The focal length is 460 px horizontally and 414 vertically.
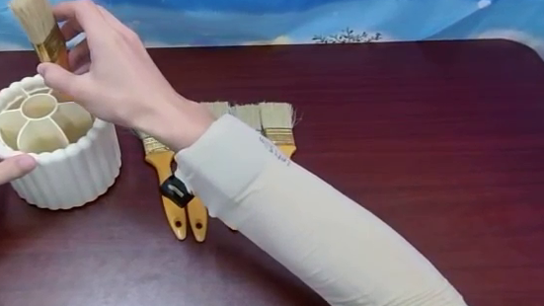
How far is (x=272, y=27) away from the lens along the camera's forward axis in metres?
0.636

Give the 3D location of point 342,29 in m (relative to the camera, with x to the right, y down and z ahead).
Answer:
(0.101, -0.201, 0.688)

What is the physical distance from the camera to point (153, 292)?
0.453 m

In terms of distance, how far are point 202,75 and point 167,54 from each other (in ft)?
0.254

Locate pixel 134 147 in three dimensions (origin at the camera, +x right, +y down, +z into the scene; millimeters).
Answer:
(-161, -6, 535)

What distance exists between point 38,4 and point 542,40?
730 mm

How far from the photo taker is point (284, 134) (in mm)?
578

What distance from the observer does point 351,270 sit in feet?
1.137

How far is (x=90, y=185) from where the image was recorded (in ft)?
1.516

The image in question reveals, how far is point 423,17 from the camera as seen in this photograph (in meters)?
0.689

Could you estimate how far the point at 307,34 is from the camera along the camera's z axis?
0.677 metres

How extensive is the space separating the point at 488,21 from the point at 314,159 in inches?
14.37

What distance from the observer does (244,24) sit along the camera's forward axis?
0.614 meters

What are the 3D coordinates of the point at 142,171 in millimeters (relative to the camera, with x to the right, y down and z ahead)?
(-146, 24, 515)

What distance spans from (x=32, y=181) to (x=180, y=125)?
187 mm

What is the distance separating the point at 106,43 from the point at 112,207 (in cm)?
23.0

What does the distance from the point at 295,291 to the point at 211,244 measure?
9.4 cm

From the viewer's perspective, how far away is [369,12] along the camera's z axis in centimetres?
67.1
